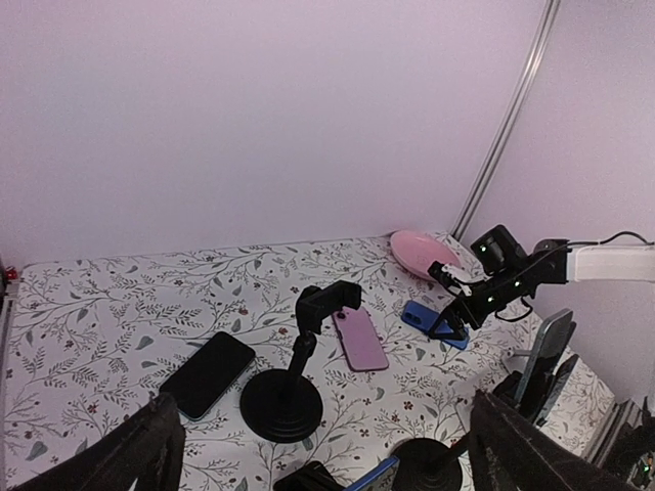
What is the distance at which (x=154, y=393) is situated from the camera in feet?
1.286

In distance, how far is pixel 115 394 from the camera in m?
0.368

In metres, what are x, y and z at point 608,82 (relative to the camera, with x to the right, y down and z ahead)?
(0.706, -0.394, 0.604)

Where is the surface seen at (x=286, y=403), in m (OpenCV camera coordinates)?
(-0.049, 0.211, 0.419)

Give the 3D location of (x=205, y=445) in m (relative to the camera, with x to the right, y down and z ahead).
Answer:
(-0.144, 0.248, 0.357)

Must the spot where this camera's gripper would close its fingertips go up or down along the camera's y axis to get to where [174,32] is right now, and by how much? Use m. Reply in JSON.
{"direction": "up", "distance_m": 0.354}

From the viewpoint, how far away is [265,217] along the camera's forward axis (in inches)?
27.45

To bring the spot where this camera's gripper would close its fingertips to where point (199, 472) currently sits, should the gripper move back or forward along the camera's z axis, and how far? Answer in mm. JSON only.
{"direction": "forward", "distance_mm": 232}

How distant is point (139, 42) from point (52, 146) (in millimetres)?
206

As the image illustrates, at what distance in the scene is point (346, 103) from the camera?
0.625 metres

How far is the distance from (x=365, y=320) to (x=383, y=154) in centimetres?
36.2

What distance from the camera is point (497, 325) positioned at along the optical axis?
0.717 metres

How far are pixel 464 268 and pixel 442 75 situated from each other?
0.502 metres

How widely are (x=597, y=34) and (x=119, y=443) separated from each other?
1087 millimetres

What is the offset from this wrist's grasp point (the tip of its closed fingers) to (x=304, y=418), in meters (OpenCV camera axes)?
(-0.026, 0.180, 0.321)

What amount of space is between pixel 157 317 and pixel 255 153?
326 mm

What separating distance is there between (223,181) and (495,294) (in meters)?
0.516

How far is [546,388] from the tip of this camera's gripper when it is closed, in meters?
0.322

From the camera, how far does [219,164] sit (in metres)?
0.579

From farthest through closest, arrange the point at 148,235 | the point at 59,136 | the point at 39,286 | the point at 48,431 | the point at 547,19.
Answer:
the point at 547,19 > the point at 148,235 > the point at 39,286 > the point at 59,136 > the point at 48,431

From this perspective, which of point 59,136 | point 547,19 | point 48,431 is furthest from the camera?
point 547,19

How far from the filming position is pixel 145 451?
7.1cm

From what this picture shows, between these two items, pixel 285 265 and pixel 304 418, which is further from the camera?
pixel 285 265

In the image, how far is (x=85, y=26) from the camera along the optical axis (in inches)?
13.37

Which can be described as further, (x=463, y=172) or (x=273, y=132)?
(x=463, y=172)

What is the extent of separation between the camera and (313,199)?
0.730 meters

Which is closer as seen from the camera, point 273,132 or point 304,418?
point 304,418
